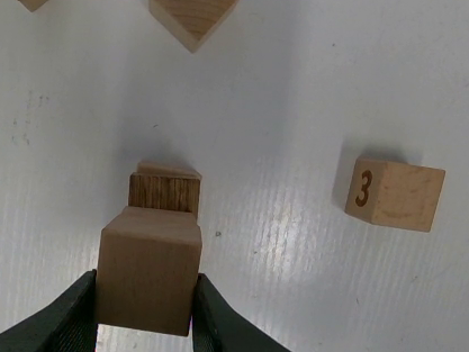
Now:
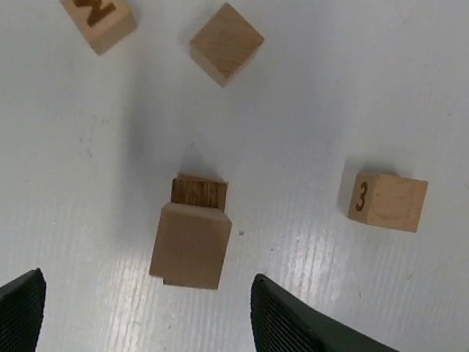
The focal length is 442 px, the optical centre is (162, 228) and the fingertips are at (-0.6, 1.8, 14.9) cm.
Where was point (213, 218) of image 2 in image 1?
[176, 240]
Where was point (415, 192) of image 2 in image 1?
[430, 184]
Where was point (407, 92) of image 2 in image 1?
[418, 57]
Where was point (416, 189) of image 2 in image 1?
[431, 180]
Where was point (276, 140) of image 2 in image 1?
[259, 118]
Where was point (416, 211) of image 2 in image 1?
[431, 207]
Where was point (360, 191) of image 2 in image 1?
[362, 181]
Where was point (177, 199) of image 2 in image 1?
[136, 202]
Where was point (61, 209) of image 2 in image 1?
out of view
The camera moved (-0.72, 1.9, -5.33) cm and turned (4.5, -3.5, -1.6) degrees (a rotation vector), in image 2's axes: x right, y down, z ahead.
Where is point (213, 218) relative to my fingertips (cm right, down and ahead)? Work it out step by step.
In image 1: (176, 240)
Lens distortion: small
With the camera's turn undone = (176, 240) rotated by (-4.5, 3.5, 1.6) degrees = (202, 276)
Disparity in y = 276 - 218 = 58 px
Pixels from centre = 276 - 228 = 48 px
Depth = (focal length · move down - pixels from centre · move ahead) / disparity = (442 · 1.9 - 48 · (-5.33)) / 58 = (839.8 - (-255.84)) / 58 = 1095.64 / 58 = 18.9 cm
Right of the camera = (x - centre x) · depth / focal length = (213 - 162) · 18.9 / 442 = 2.2 cm
Down from the camera = (y - centre y) · depth / focal length = (218 - 228) · 18.9 / 442 = -0.4 cm
From the fingertips = (right, down, depth) - fingertips = (2.2, -0.4, 18.9) - (-0.6, 1.8, 14.9) = (2.8, -2.2, 4.0) cm
Between the fingers? no
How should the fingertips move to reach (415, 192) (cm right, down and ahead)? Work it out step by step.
In image 1: (430, 184)
Lens distortion: small
With the camera's turn undone = (430, 184) rotated by (-4.5, 3.5, 1.6) degrees = (468, 226)
Disparity in x = 468 - 415 = 53 px
Pixels from centre = 468 - 162 = 306 px
Depth = (focal length · move right - pixels from centre · move ahead) / disparity = (442 · (-0.72) - 306 · (-5.33)) / 53 = (-318.24 - (-1630.98)) / 53 = 1312.74 / 53 = 24.8 cm
Right of the camera ≈ 14.4 cm
Down from the camera ≈ -2.0 cm
From the fingertips = (right, down, depth) - fingertips = (14.4, -2.0, 24.8) - (-0.6, 1.8, 14.9) = (15.0, -3.8, 9.9) cm
Between the fingers? no
